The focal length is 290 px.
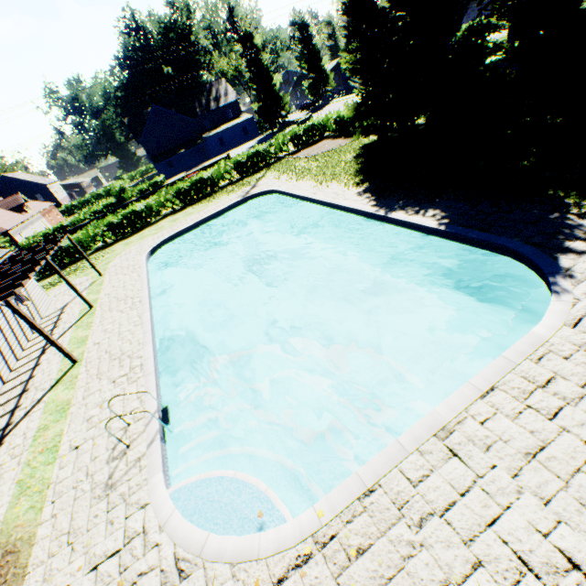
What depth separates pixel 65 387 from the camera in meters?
9.73

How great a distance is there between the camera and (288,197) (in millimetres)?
19219

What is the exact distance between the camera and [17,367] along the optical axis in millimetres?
12250

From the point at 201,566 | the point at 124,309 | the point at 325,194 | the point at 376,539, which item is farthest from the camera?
the point at 325,194

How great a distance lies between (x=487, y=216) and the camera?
29.6 ft

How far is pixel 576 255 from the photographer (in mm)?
6609

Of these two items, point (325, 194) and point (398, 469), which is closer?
point (398, 469)

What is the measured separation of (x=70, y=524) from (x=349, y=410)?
6099 millimetres

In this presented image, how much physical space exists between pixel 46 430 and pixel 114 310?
6.09 meters

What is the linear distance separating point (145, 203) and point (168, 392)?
2193 centimetres

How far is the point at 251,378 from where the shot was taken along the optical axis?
9.60 m

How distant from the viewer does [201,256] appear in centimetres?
2209

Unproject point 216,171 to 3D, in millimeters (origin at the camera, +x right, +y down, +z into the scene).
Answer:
(-7106, -11277, 27234)

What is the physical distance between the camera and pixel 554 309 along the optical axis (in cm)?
570

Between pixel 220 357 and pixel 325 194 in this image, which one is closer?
pixel 220 357

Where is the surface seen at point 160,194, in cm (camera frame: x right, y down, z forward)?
(-1175, -874, 2602)

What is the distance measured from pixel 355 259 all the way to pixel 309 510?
11359 mm

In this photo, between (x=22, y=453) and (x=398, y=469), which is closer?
(x=398, y=469)

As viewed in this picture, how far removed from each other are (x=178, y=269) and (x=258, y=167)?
13.8m

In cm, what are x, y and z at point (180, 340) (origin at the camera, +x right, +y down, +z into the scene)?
(-548, 230, 1431)

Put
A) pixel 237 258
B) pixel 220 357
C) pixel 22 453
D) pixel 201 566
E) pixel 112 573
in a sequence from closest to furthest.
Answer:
1. pixel 201 566
2. pixel 112 573
3. pixel 22 453
4. pixel 220 357
5. pixel 237 258

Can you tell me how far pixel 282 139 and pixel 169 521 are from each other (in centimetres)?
3019

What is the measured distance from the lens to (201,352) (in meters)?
12.8
